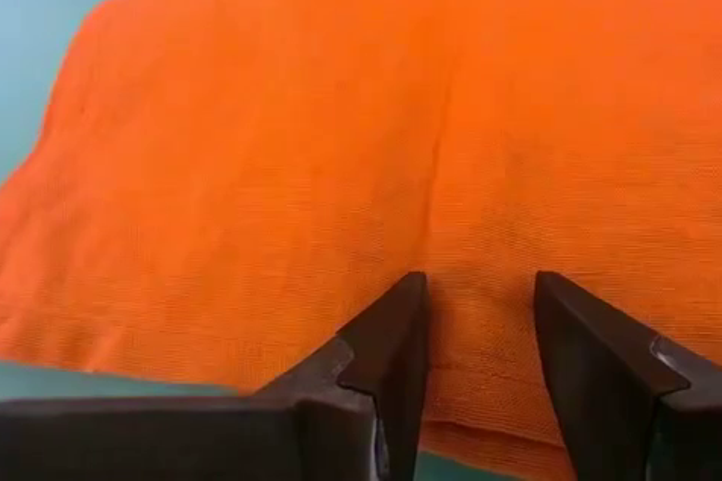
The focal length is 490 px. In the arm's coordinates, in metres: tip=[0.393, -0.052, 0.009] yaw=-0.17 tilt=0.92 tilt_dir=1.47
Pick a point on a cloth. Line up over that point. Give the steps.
Cloth: pixel (463, 163)
Going straight down, the gripper lands at: (482, 298)
Gap right in the image ≈ -0.003 m
Gap up in the image ≈ 0.035 m
Image right, in the arm's axes = (cos(yaw), sin(yaw)) = (cos(-0.17), sin(-0.17)) = (0.986, -0.169)
Image up, in the arm's axes = (-sin(yaw), cos(yaw)) = (0.169, 0.986)
Move = gap right × image right + gap up × image up = -0.003 × (0.986, -0.169) + 0.035 × (0.169, 0.986) = (0.003, 0.035) m
Goal = tip + move = (0.393, -0.052) + (0.003, 0.035) = (0.396, -0.017) m
Length of the move = √(0.003² + 0.035²) = 0.035 m
Already lined up (within 0.02 m)? 0.035 ≥ 0.02, so no
